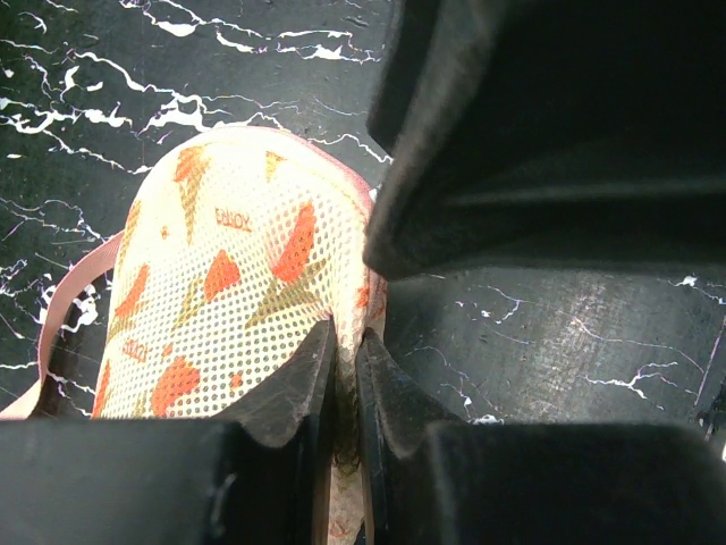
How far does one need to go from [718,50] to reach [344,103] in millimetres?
233

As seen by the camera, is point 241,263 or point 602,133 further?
point 241,263

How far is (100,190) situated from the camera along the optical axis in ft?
0.962

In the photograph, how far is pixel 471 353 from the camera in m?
0.246

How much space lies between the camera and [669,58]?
0.062 metres

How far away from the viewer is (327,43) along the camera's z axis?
28.4 centimetres

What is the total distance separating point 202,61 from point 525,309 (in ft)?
0.774

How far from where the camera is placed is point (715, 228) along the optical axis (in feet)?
0.259

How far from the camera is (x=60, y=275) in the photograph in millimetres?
289

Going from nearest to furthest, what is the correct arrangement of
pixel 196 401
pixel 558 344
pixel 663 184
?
pixel 663 184
pixel 196 401
pixel 558 344

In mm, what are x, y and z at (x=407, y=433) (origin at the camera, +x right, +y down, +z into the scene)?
(6, 23, 70)

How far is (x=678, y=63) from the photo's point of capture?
0.205ft

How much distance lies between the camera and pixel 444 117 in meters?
0.069

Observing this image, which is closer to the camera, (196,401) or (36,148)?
(196,401)

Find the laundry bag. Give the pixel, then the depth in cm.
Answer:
(222,295), 18.3 cm

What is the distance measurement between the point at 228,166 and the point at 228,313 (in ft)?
0.174

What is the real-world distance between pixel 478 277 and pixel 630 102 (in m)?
0.185

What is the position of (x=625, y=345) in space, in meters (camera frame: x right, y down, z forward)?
(0.126, 0.035, 0.236)
